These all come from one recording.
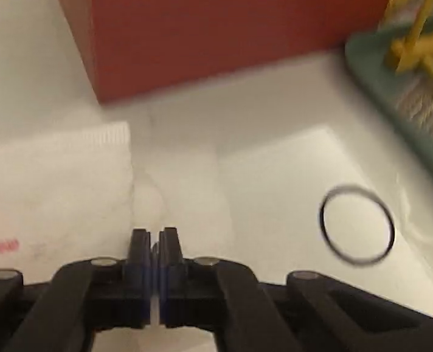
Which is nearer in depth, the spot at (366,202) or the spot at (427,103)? the spot at (366,202)
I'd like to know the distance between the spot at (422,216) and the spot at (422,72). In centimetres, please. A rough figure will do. 15 centimetres
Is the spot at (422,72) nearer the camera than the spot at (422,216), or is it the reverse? the spot at (422,216)
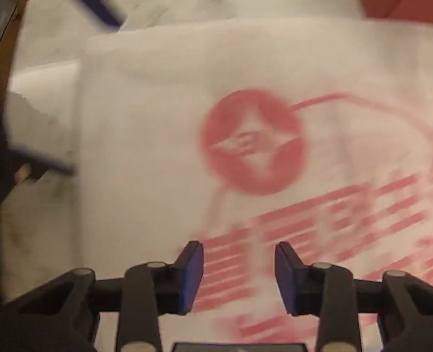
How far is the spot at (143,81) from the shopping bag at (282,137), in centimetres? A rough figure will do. 11 centimetres
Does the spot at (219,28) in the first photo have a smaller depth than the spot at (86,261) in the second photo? no
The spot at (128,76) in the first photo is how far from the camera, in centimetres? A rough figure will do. 31 centimetres
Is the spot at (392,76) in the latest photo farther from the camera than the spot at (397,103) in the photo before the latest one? no
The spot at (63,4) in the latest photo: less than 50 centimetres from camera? yes
